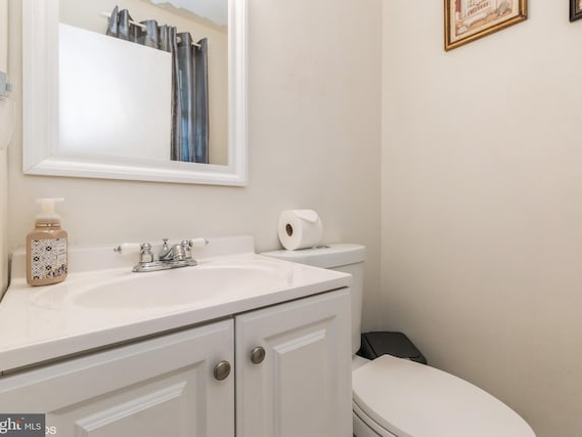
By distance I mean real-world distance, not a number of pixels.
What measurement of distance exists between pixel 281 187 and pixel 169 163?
41 centimetres

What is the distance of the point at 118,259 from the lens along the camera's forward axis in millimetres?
811

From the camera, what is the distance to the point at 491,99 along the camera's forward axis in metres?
1.10

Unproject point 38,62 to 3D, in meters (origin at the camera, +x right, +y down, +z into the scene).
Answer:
(-0.61, -0.37, 0.74)

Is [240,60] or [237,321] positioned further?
[240,60]

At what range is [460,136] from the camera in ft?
3.91

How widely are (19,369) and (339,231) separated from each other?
43.8 inches

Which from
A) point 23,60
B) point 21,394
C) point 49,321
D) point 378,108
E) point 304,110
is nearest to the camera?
point 21,394

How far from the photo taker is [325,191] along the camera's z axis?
1.29 m

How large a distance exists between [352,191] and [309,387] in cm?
94

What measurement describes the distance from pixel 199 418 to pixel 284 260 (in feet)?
1.70

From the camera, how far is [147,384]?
445 millimetres

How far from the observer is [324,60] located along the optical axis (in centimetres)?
127

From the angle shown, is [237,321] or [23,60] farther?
[23,60]

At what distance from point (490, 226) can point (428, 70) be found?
0.74 m

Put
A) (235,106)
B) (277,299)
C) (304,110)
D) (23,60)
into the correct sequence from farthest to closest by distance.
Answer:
(304,110) > (235,106) > (23,60) > (277,299)

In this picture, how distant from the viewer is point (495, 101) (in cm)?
109

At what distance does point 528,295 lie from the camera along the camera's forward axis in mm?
1009

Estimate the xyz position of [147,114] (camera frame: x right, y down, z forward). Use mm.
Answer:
(-423, -310, 895)

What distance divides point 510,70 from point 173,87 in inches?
46.4

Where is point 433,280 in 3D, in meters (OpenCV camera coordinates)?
(0.63, 0.28, 1.29)

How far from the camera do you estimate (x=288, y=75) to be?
3.82ft

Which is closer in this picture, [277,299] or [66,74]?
[277,299]
